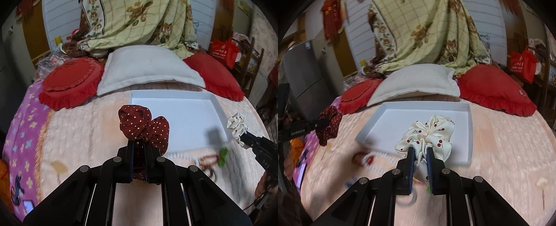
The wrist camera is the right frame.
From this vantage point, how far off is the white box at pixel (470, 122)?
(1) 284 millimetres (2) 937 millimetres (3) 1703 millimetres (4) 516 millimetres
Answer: 1
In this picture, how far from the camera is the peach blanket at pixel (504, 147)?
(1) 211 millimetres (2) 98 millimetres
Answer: 1
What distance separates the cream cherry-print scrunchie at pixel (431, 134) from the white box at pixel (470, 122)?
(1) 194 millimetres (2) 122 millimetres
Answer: 1
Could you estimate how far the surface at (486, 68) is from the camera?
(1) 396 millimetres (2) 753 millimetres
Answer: 1
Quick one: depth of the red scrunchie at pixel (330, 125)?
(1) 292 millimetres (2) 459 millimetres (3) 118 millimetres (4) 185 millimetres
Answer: 4
